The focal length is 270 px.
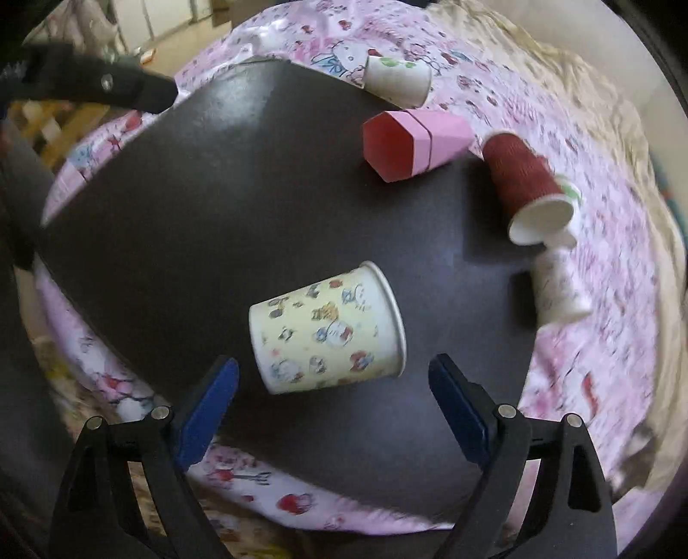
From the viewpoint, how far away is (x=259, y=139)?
9.03 inches

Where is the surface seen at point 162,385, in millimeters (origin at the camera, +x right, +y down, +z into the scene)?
(-126, 73, 156)

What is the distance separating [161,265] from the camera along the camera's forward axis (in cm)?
18.1

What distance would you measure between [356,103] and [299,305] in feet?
0.90

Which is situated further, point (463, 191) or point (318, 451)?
point (463, 191)

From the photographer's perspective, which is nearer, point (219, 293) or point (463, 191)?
point (219, 293)

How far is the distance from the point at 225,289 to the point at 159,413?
130mm

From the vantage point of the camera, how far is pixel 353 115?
0.856 ft

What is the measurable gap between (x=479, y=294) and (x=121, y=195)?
35.9 cm

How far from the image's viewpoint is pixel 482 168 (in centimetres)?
27.0

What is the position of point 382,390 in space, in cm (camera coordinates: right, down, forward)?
(3.7, 7.8, 18.3)

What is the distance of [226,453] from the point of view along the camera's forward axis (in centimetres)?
15.5

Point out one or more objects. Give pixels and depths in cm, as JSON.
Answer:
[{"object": "cup", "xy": [327, 329], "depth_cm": 12.4}]

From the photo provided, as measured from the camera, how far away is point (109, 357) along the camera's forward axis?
15.0 cm

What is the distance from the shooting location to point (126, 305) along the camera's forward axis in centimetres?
16.4

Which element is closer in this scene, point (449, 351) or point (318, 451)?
point (318, 451)

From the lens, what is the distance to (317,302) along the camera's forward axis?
0.13 metres

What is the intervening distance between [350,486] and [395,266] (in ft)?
0.59
